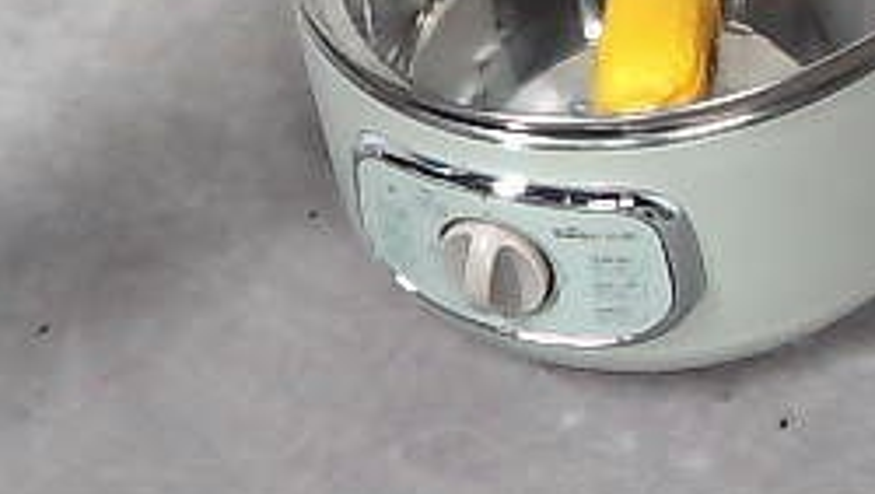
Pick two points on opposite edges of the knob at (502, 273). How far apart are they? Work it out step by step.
Actual size ≈ 3.9 cm
Edge pixels: (441, 242), (548, 296)
Size in pixels = √((548 - 441)² + (296 - 242)²) = 120 px
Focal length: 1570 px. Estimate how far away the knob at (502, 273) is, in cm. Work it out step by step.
Depth = focal length × actual size / size in pixels = 1570 × 3.9 / 120 = 51.0 cm
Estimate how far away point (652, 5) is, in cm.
53.5
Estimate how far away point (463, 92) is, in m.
0.629
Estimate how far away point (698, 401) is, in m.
0.569
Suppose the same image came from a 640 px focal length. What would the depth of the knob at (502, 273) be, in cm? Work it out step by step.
Depth = focal length × actual size / size in pixels = 640 × 3.9 / 120 = 20.8 cm
